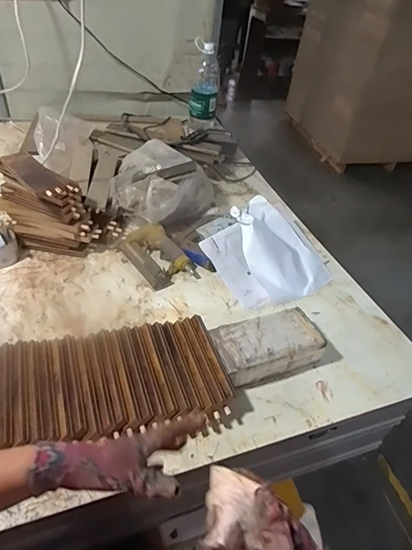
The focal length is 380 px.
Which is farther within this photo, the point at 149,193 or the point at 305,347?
the point at 149,193

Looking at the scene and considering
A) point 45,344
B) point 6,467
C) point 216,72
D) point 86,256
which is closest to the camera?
point 6,467

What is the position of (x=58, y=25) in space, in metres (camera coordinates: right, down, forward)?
(-0.519, -0.876, 1.316)

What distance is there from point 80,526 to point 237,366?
417mm

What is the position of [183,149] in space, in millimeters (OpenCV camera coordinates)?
(-73, -414, 1249)

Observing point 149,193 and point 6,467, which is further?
point 149,193

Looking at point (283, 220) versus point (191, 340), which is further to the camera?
point (283, 220)

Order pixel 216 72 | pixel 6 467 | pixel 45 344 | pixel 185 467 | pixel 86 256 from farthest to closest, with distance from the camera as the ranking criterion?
1. pixel 216 72
2. pixel 86 256
3. pixel 45 344
4. pixel 185 467
5. pixel 6 467

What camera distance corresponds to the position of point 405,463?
158.8 cm

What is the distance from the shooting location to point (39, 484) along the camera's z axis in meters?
0.389

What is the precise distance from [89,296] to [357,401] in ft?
1.917

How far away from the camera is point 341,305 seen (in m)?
0.903

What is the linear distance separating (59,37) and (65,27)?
0.149 ft

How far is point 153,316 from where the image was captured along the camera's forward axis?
81.9 centimetres

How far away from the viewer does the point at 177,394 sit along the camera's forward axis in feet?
2.059

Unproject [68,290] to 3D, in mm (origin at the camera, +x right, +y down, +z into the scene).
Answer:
(-309, 34, 861)

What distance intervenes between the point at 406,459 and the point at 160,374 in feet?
4.636

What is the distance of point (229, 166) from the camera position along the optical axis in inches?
52.87

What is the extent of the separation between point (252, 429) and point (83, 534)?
396 mm

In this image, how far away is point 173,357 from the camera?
0.683 metres

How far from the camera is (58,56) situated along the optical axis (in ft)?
4.599

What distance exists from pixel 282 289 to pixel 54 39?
122.2 centimetres

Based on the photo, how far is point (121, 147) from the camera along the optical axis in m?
1.225
